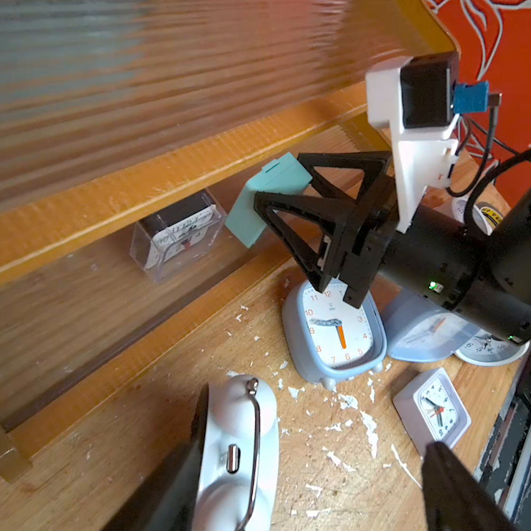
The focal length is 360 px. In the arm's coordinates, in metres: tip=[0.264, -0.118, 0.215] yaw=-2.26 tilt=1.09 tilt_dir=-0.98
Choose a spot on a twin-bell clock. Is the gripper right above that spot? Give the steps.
Twin-bell clock: pixel (237, 472)
Spot straight below the gripper: (169, 477)
Error right in the picture ≈ 0.020 m
Error up in the picture ≈ 0.001 m
Picture right, in the arm's axes = (cos(yaw), sin(yaw)) = (cos(-2.26), sin(-2.26)) = (-0.636, -0.772)
Picture up, in the arm's axes = (-sin(yaw), cos(yaw)) = (0.772, -0.636)
Move = error right × picture right + error up × picture up = 0.020 × (-0.636, -0.772) + 0.001 × (0.772, -0.636) = (-0.012, -0.016) m
New position = tip + move = (0.264, -0.118) + (-0.012, -0.016) = (0.252, -0.134) m
Length of the move = √((-0.012)² + (-0.016)²) = 0.02000 m
Lined up (within 0.02 m)? 0.02000 ≥ 0.02, so no
